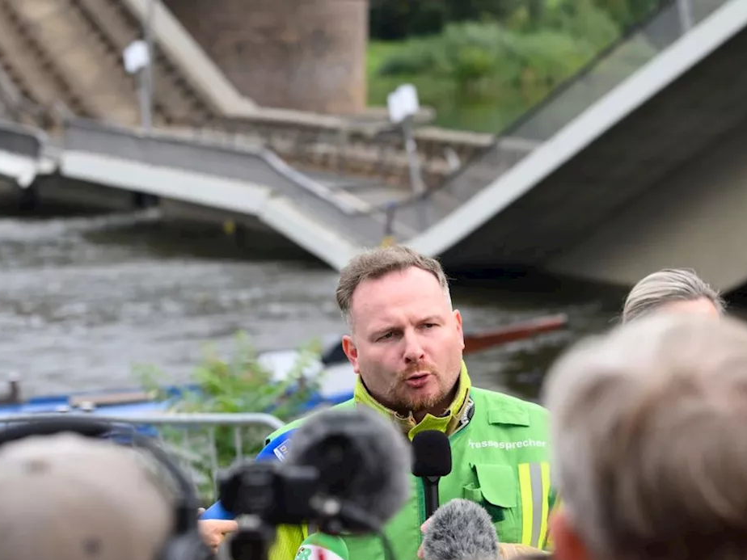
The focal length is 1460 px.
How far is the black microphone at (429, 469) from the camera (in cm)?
300.0
